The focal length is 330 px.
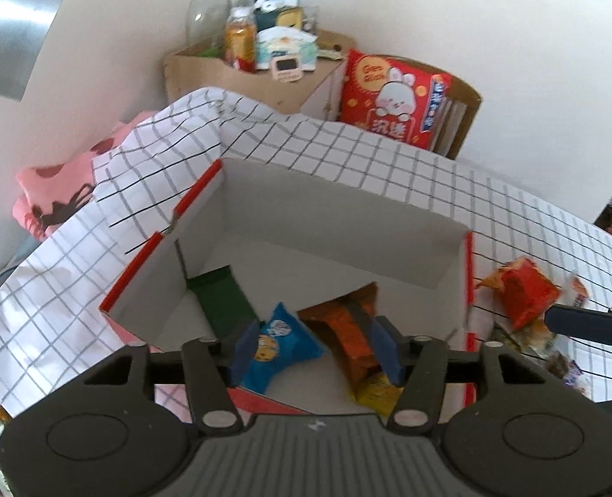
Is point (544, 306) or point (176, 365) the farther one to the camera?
point (544, 306)

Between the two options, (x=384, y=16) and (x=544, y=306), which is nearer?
(x=544, y=306)

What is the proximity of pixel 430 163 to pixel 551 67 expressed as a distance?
80.2 centimetres

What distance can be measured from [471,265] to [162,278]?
11.25 inches

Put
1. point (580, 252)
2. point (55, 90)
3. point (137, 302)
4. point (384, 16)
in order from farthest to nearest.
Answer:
point (384, 16), point (580, 252), point (55, 90), point (137, 302)

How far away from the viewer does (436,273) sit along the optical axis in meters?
0.35

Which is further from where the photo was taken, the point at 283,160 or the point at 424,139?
the point at 424,139

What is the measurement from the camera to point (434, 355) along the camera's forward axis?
0.291 ft

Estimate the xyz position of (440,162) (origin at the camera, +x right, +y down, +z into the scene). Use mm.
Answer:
(255, -163, 569)

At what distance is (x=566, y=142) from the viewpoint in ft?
3.00

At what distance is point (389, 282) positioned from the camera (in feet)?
1.23

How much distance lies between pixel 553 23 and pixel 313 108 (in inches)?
35.70

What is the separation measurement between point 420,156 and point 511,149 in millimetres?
770

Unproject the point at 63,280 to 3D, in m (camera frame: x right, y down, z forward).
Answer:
(-0.291, 0.039, 0.310)

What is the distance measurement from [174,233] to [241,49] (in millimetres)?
497

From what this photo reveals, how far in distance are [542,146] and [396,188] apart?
37.45 inches

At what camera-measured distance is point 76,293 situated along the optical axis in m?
0.31

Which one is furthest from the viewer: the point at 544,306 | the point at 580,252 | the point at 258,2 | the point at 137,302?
the point at 258,2

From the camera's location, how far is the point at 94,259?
345 millimetres

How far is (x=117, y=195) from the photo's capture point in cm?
39.7

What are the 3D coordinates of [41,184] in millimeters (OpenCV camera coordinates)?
(-430, -102, 390)

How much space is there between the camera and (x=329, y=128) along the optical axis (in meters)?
0.60

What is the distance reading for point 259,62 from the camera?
0.68 meters
